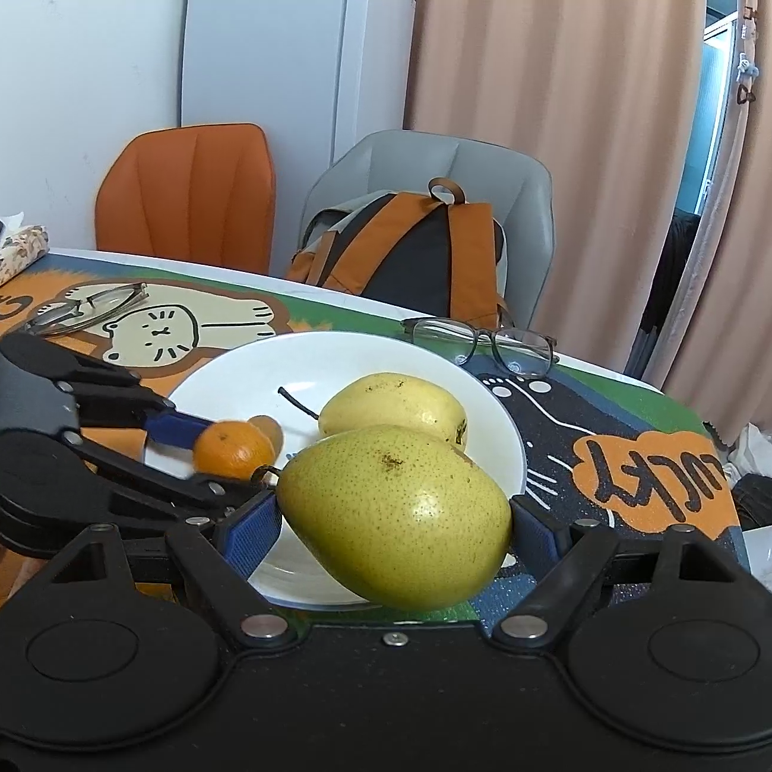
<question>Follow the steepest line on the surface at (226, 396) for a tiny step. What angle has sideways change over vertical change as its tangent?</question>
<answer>approximately 47 degrees</answer>
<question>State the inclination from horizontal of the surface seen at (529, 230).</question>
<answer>approximately 54 degrees</answer>
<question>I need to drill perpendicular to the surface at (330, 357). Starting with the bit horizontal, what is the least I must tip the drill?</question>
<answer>approximately 48 degrees</answer>
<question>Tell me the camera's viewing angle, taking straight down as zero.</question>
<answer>approximately 54 degrees</answer>
